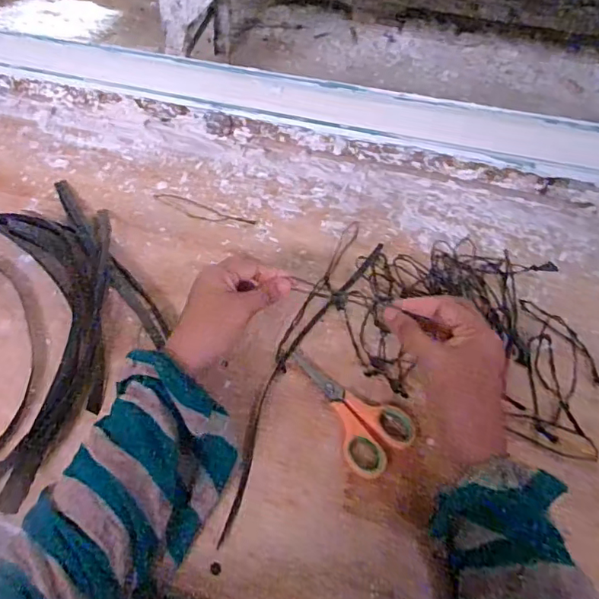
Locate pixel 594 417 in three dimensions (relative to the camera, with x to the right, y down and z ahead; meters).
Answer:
(0.240, 0.089, 0.530)

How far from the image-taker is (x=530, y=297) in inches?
22.87

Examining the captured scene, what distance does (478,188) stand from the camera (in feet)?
2.20

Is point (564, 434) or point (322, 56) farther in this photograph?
point (322, 56)

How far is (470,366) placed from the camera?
17.25 inches

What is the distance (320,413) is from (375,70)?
2.10 metres

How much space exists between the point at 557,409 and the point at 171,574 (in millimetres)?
347

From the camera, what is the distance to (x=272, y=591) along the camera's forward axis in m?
0.43

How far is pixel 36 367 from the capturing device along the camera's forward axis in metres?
0.47

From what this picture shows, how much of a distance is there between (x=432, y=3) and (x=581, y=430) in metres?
2.07

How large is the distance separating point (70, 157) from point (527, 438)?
56.2 centimetres

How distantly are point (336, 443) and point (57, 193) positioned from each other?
40.9 cm

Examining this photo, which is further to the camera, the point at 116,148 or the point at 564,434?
the point at 116,148

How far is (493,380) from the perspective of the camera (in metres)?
0.43

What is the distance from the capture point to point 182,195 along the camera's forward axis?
23.83 inches

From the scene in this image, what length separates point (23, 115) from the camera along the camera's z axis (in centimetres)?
65.0

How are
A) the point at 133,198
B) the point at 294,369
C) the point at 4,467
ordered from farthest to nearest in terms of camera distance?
the point at 133,198 > the point at 294,369 > the point at 4,467

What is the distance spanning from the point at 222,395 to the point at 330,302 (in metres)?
0.14

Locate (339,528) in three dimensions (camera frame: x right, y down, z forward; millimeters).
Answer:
(22, 163, 449)

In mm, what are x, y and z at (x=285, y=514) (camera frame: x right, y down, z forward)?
(-19, 157, 449)

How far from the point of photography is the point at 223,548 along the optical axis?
429 millimetres

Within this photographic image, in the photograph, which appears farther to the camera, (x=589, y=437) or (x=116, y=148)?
(x=116, y=148)

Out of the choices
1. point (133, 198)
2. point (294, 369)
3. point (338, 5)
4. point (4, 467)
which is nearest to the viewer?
point (4, 467)
